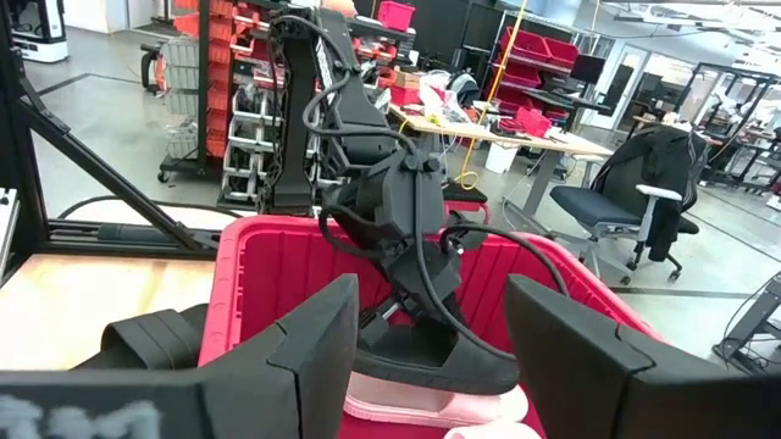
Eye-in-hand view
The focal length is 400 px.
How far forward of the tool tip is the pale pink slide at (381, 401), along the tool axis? 257 millimeters forward.
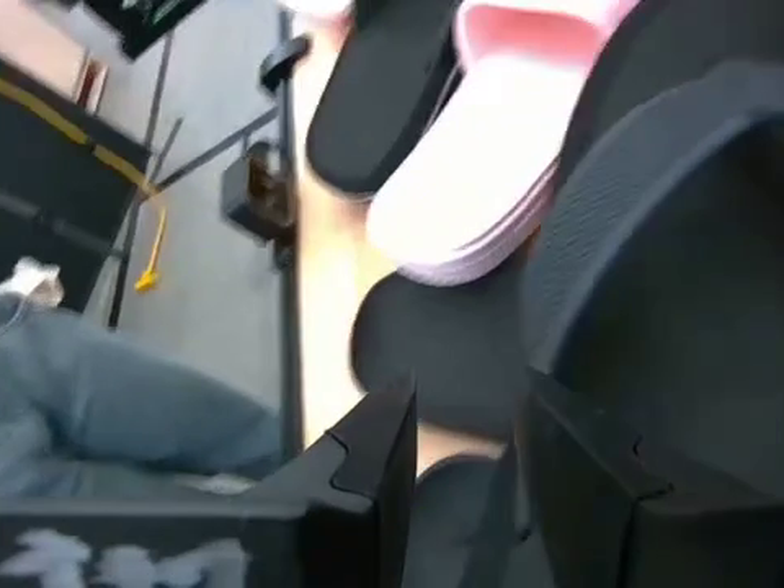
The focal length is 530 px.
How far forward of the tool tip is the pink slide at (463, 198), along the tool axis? 158 millimeters forward.
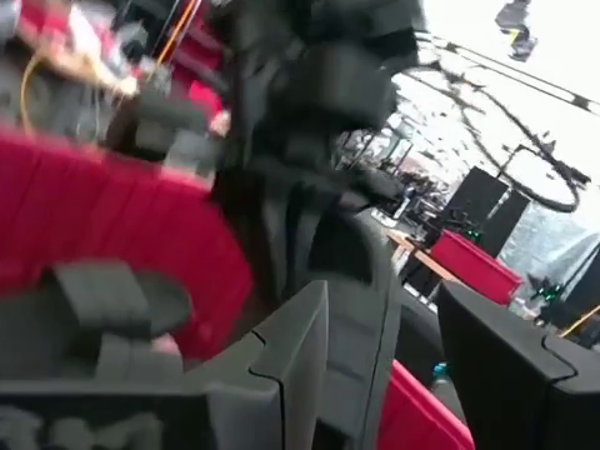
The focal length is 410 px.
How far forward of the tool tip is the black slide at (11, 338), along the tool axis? 177 millimeters forward.
